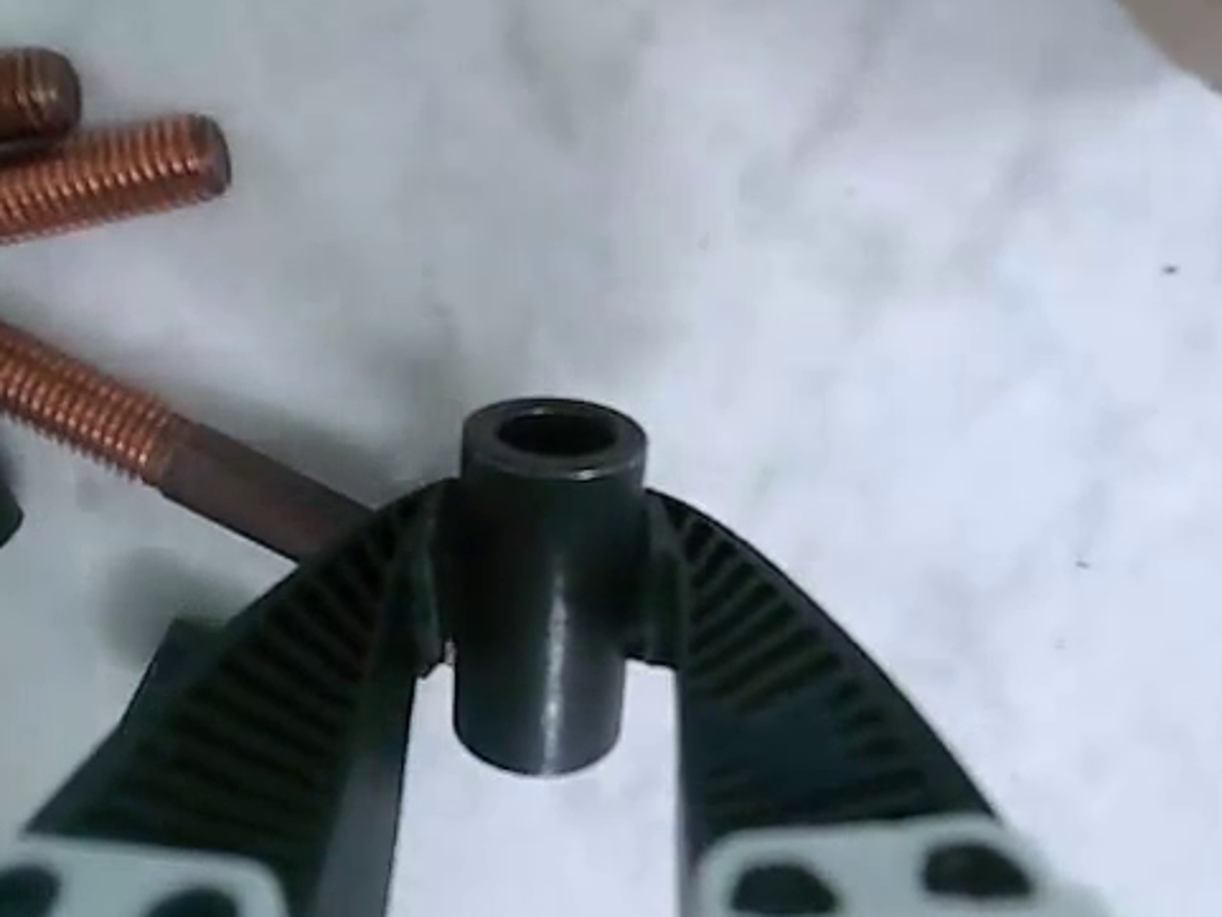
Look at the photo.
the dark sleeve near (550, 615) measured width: 2.0 cm.
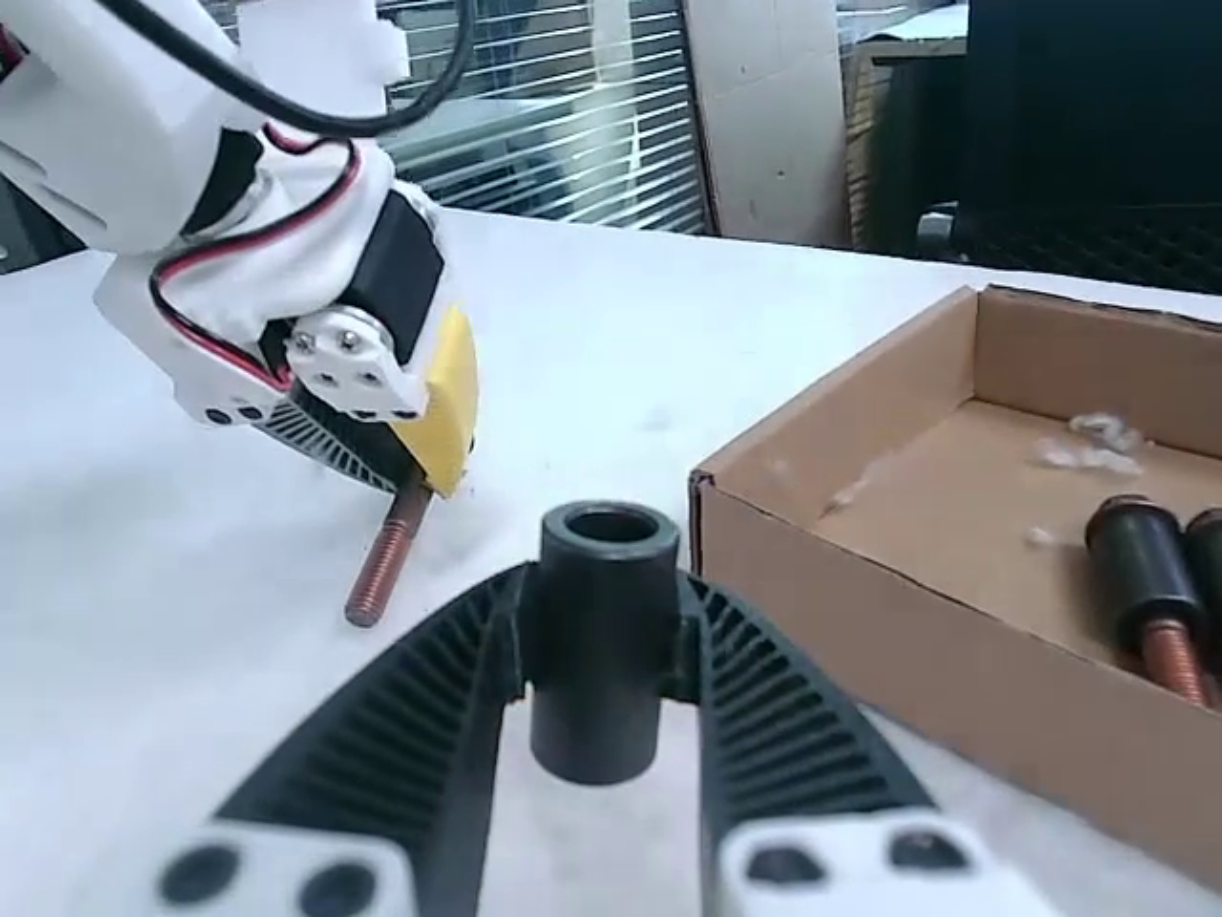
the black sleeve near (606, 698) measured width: 2.2 cm.
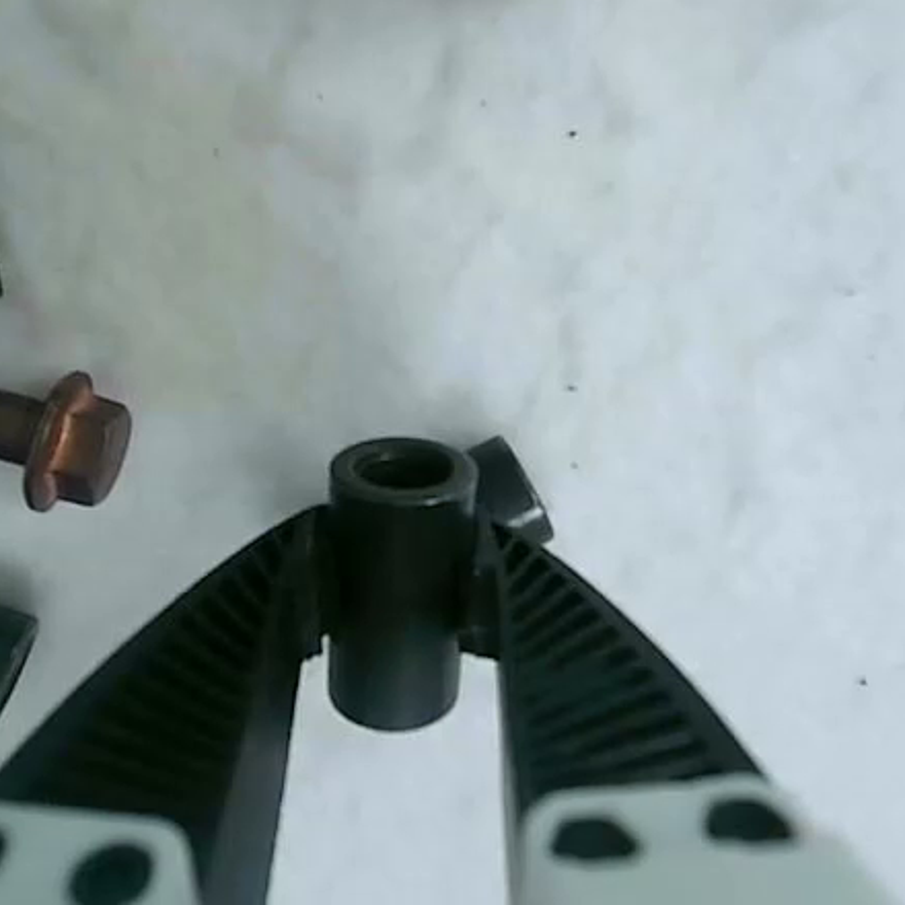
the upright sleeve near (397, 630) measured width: 1.8 cm.
